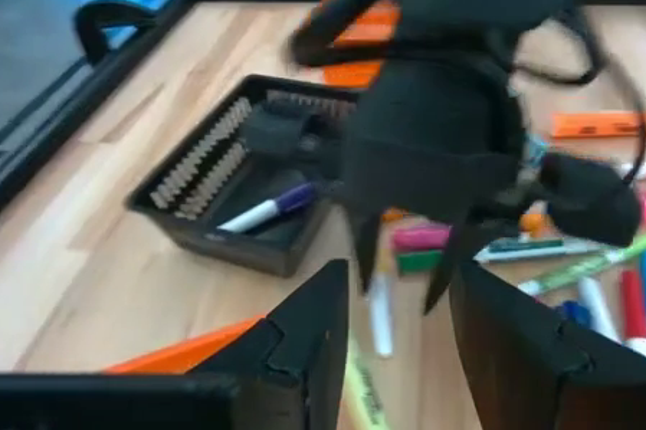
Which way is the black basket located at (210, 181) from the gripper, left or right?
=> Left.
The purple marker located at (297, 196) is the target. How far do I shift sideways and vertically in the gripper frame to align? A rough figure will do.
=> Left 6 centimeters, down 5 centimeters.
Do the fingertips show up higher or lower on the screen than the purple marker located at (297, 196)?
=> Lower.
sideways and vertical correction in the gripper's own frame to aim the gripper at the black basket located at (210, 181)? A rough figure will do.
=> Left 12 centimeters, down 5 centimeters.
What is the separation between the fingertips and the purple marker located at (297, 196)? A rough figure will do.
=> About 23 centimeters.
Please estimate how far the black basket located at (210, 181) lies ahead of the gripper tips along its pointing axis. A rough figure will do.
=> About 22 centimeters.
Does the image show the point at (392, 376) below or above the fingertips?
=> Below.
